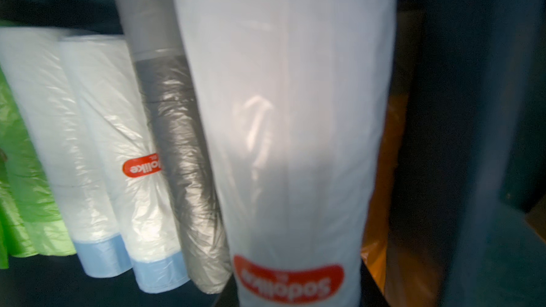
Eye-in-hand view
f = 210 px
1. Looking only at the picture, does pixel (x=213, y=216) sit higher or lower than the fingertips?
Higher.
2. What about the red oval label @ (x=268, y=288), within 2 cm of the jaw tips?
Nope.
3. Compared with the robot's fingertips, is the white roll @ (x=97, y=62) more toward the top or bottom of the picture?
Top.
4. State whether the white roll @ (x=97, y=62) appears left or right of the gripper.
Left.
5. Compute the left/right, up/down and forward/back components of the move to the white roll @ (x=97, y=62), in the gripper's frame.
10.1 cm to the left, 7.4 cm up, 4.4 cm forward.
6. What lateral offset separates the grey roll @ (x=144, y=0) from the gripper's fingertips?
6.8 cm to the left.
